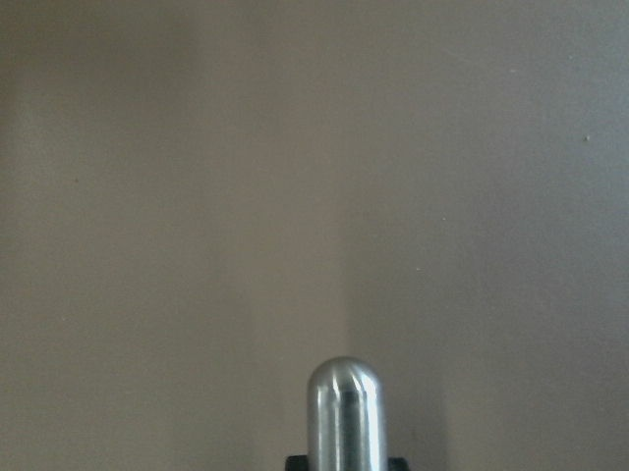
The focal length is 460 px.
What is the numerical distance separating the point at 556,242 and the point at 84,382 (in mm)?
224

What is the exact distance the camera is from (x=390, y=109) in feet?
0.730

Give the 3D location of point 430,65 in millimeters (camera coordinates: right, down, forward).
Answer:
(58, -86, 228)

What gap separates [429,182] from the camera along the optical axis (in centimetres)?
21.9

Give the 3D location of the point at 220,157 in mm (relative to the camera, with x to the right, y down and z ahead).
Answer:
(-44, -37, 211)

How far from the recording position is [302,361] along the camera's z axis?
0.202 m

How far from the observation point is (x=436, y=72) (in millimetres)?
228

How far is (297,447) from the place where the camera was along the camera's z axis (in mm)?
197

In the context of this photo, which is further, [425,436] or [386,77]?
[386,77]

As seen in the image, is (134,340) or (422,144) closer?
(134,340)

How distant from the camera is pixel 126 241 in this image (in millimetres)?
202

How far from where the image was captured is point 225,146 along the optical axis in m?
0.212

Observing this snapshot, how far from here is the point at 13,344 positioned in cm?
19.1

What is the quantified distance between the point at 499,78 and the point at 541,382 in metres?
0.149

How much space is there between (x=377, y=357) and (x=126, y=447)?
0.371 ft

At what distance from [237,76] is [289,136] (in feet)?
0.126

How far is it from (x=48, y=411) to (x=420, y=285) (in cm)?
16.9

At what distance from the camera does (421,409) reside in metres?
0.204

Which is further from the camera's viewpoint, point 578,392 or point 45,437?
point 578,392

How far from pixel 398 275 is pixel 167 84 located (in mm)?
139

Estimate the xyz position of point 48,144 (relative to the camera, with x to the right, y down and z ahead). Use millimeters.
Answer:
(-119, -42, 204)
